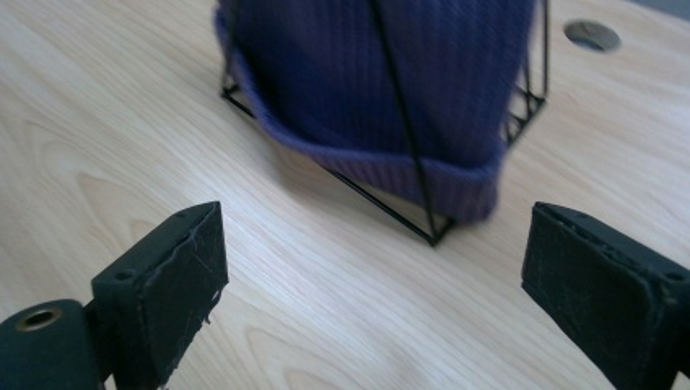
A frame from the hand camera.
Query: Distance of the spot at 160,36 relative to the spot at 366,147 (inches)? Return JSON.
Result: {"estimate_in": 8.8}
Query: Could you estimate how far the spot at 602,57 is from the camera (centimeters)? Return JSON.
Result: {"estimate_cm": 30.5}
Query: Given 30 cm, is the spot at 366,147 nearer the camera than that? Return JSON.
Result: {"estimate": true}
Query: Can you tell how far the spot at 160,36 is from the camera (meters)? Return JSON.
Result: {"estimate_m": 0.308}
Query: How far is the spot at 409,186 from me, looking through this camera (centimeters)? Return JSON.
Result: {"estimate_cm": 19.4}
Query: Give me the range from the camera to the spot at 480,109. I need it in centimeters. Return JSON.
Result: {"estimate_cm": 14.6}
